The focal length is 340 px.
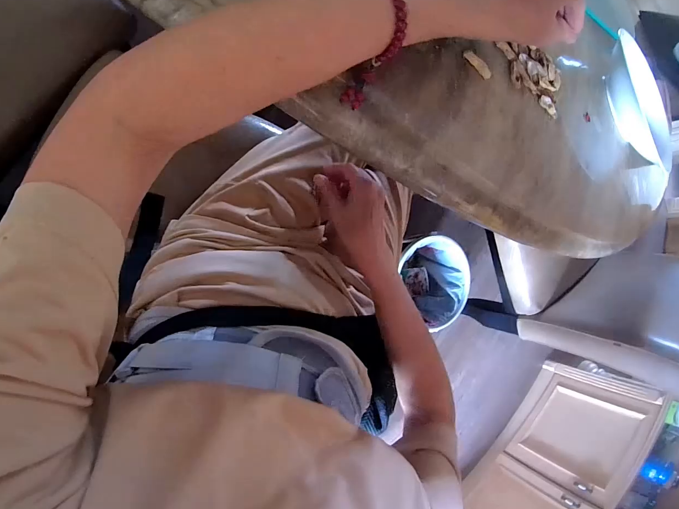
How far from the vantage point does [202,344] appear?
27.0 cm

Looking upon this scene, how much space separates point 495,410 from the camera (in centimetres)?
127.9

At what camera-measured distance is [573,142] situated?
10.78 inches

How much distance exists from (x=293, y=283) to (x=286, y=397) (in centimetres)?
15.6

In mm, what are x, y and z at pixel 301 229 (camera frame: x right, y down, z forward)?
(-48, -32, 429)

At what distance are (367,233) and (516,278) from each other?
0.530 m

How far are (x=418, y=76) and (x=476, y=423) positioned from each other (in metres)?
1.449

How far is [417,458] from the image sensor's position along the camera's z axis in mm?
306

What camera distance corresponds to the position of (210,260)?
1.125 ft

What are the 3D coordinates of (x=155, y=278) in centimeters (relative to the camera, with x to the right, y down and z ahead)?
(-20.7, 2.9, 34.1)

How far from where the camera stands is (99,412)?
0.124 metres

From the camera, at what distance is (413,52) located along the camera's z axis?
0.205 m

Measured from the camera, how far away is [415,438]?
0.351 meters

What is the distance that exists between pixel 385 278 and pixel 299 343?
0.124 m

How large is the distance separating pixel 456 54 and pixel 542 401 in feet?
5.248

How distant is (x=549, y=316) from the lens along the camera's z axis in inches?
27.42

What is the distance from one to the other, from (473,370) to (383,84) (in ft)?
4.274

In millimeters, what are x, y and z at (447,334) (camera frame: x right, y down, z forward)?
(401, 290, 1169)
